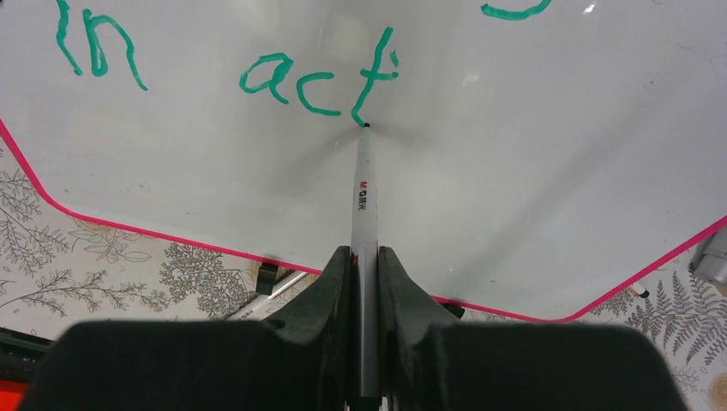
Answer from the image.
Q1. Work out how far the surface at (239, 80) is from the camera's viewpoint. [cm] Digits only.
A1. 17.5

Q2. How much farther into the scene does the surface at (237, 232) lie than the surface at (245, 31) (cm)? Digits only.
A2. 11.0

Q3. Estimate the camera's range to the surface at (315, 254). [cm] Digits only.
A3. 27.7

Q4. Would the surface at (105, 211) be farther from the viewpoint than the surface at (460, 110)? (yes/no)
A4. yes

